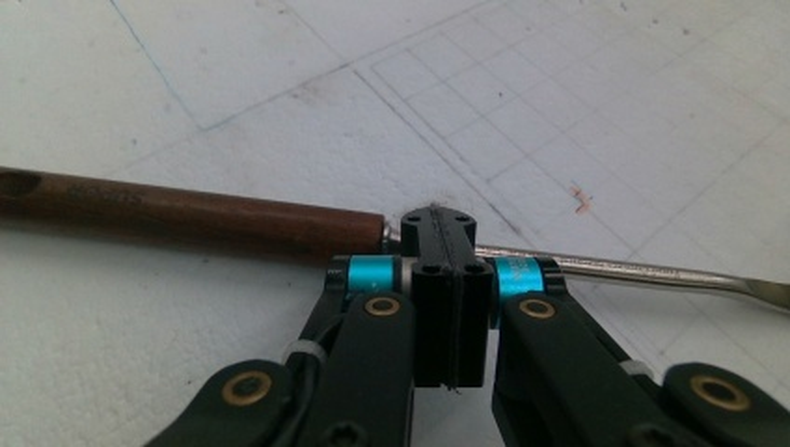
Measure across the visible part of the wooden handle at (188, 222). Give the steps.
True size ≈ 1.6 cm
Opposite edges: (186, 243), (193, 192)
Apparent size = √((193 - 186)² + (243 - 192)²) = 51 px
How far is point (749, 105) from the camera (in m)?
0.164
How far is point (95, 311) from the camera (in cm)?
11.2
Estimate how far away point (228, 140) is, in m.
0.144
